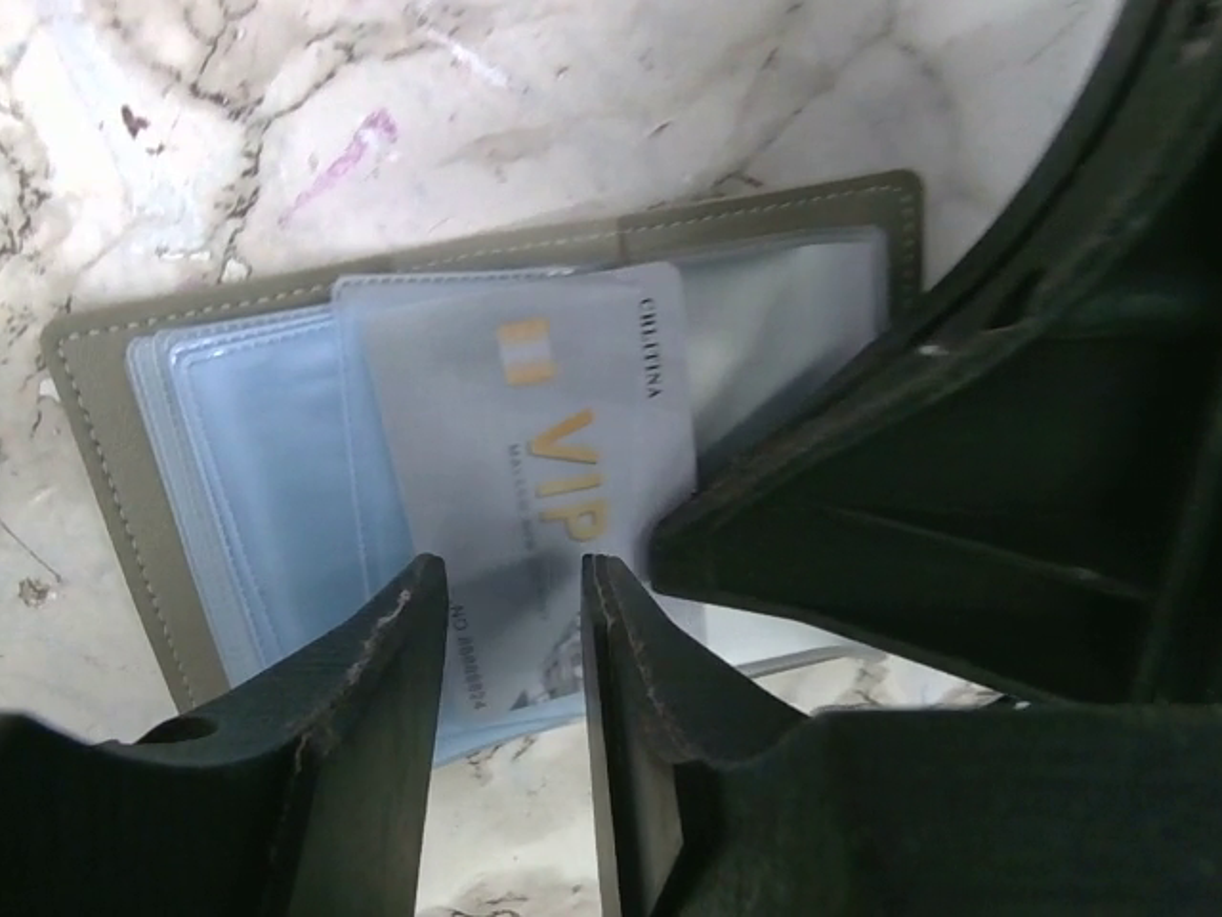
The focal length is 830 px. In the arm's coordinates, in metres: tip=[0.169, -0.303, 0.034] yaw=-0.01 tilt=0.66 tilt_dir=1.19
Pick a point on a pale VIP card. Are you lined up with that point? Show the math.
Pale VIP card: pixel (529, 371)
Where the gripper would land if it went straight down: (505, 553)
Error right in the picture ≈ 0.004 m
Error up in the picture ≈ 0.035 m
Picture right, in the arm's axes = (cos(yaw), sin(yaw)) = (cos(-0.01), sin(-0.01)) = (1.000, -0.010)
Picture up, in the arm's axes = (-sin(yaw), cos(yaw)) = (0.010, 1.000)
Move = error right * picture right + error up * picture up = 0.004 * (1.000, -0.010) + 0.035 * (0.010, 1.000) = (0.004, 0.035) m
Goal = tip + move = (0.169, -0.303) + (0.004, 0.035) = (0.173, -0.268) m
Length of the move = sqrt(0.004^2 + 0.035^2) = 0.035 m
Lined up (within 0.02 m)? 0.035 >= 0.02, so no
